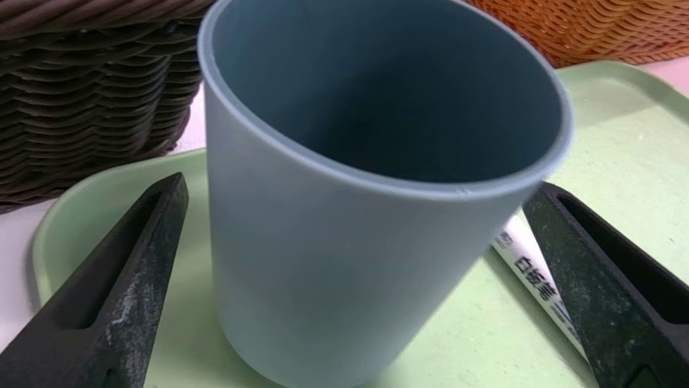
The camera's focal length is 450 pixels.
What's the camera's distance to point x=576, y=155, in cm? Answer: 26 centimetres or so.
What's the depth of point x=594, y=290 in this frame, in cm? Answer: Looks like 9 centimetres.
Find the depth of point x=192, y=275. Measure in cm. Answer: About 16 centimetres.
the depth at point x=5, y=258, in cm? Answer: Around 15 centimetres.
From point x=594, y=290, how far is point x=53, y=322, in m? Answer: About 0.10 metres, straight-line.
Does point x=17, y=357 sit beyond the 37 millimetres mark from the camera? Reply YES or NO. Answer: YES
